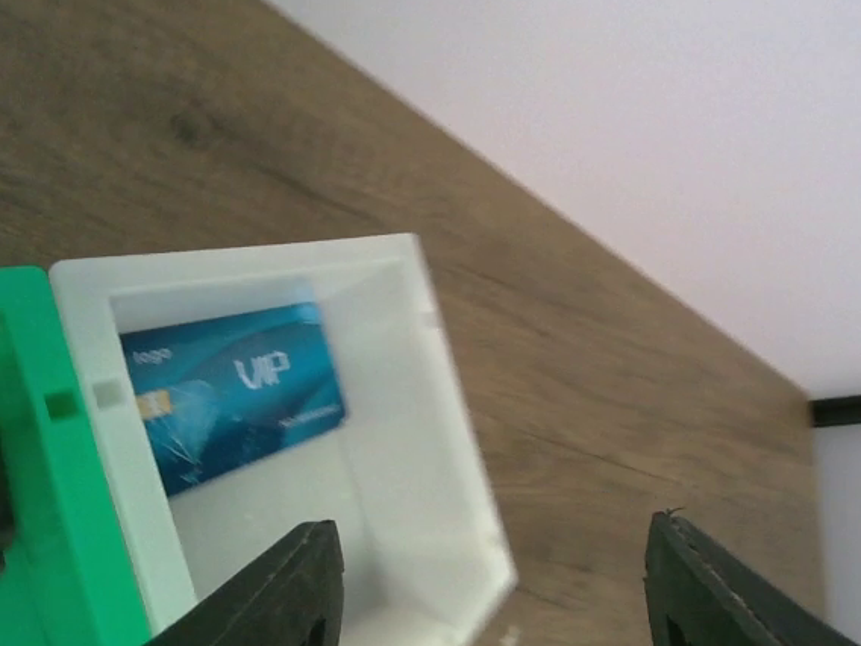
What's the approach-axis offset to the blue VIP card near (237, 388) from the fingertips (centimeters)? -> Around 12.9 centimeters
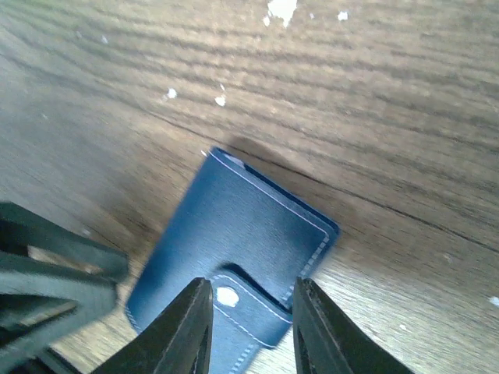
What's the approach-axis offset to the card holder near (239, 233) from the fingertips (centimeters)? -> Around 4.6 centimeters
